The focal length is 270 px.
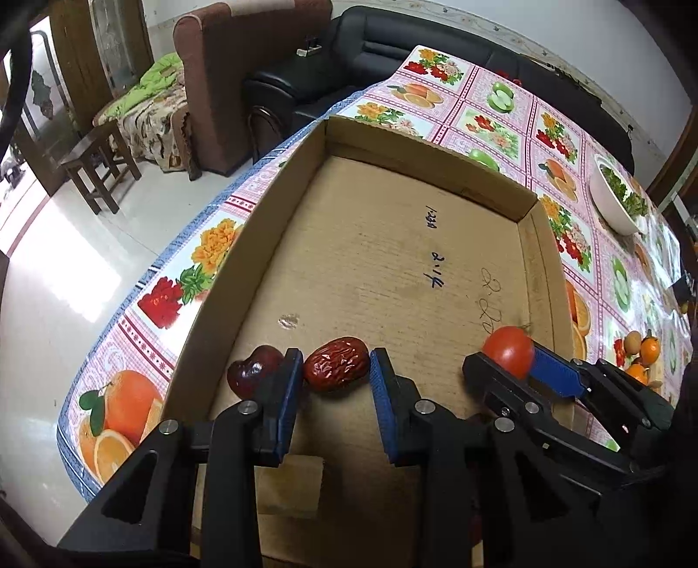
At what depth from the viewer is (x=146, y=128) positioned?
108.1 centimetres

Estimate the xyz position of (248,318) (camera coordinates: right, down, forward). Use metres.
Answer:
(-0.049, 0.018, 0.145)

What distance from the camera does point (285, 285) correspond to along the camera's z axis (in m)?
0.156

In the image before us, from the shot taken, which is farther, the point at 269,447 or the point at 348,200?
the point at 348,200

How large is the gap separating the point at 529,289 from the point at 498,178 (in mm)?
95

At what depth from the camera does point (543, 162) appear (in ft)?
0.898

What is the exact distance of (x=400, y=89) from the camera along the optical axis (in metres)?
0.307

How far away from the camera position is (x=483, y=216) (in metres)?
0.203

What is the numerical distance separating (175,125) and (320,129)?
1.323 metres

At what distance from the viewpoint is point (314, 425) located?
122mm

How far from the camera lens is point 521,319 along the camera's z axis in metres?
0.162

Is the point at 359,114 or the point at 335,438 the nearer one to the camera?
the point at 335,438

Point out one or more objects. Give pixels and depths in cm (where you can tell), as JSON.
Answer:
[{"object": "dark red round fruit", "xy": [253, 376]}, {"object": "wrinkled red date", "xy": [336, 365], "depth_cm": 11.6}, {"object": "open cardboard box", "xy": [393, 245], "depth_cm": 17.6}, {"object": "pale cube", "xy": [288, 485], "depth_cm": 8.6}]

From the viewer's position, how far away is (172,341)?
0.444ft

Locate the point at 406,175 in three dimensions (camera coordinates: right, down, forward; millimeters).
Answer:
(61, -96, 213)

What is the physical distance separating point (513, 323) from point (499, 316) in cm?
1.4

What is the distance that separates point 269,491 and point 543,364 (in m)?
0.151

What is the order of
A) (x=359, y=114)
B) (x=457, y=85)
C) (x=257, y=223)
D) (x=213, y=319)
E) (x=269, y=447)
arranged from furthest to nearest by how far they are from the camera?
1. (x=457, y=85)
2. (x=359, y=114)
3. (x=257, y=223)
4. (x=213, y=319)
5. (x=269, y=447)
